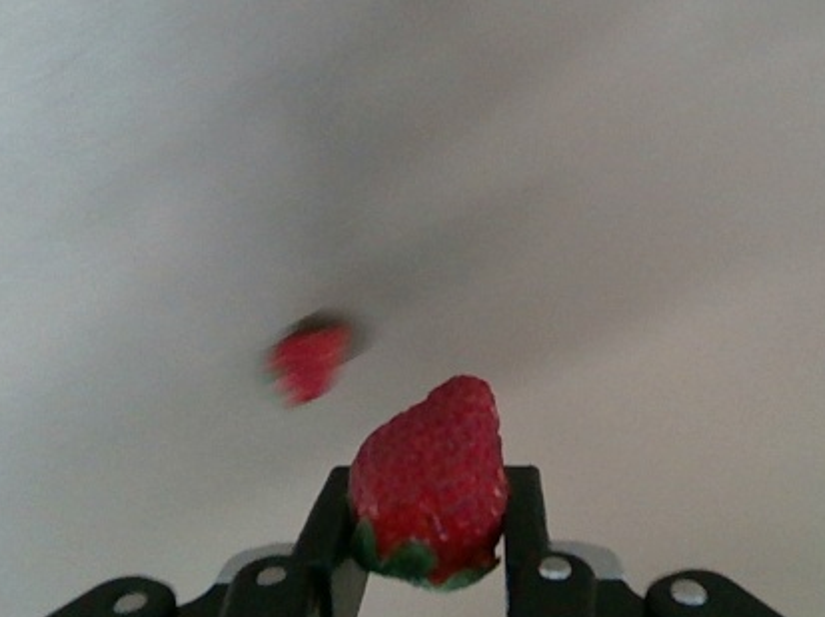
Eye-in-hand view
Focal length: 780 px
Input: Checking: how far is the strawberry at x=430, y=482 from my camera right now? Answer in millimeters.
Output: ~134mm
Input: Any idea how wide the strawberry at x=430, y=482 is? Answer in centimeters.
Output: ~3.0cm
